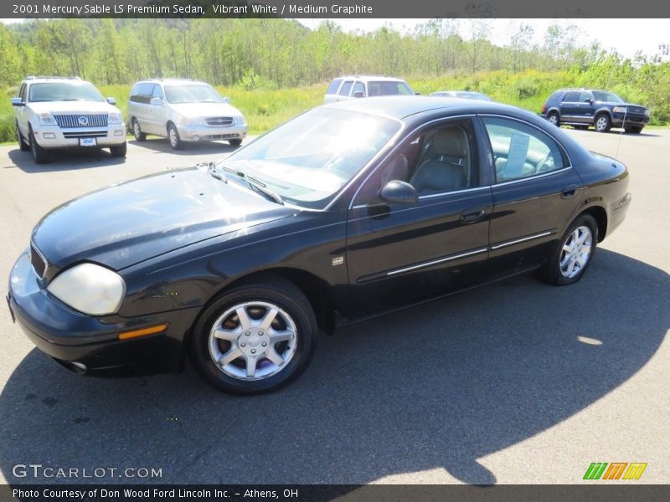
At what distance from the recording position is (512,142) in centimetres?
384

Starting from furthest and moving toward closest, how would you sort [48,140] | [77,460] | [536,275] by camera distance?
[48,140] > [536,275] > [77,460]

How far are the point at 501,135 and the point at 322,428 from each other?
2.54 metres

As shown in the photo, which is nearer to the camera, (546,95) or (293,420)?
(293,420)

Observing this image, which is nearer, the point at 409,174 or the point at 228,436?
the point at 228,436

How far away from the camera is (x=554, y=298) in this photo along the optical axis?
419 cm

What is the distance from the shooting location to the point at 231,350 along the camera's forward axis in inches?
107

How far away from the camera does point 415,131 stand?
10.8 ft

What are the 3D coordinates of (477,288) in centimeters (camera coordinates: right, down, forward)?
(110, 29, 373)

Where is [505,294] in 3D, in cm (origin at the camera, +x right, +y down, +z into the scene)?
(150, 39, 426)

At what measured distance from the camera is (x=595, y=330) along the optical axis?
12.0ft

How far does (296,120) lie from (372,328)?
1.87m

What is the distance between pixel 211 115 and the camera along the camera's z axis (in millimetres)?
12406

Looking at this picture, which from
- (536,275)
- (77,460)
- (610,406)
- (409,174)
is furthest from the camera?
(536,275)

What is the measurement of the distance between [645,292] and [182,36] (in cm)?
5397

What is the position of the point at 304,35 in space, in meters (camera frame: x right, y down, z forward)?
(-3.40, -23.96, 53.88)

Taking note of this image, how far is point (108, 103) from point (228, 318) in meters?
10.3

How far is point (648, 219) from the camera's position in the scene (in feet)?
22.0

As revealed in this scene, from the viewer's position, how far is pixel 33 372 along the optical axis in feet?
9.66

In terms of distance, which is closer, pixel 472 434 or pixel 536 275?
pixel 472 434

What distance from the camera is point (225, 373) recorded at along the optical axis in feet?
8.99

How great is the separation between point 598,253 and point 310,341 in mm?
3907

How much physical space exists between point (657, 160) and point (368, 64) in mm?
41827
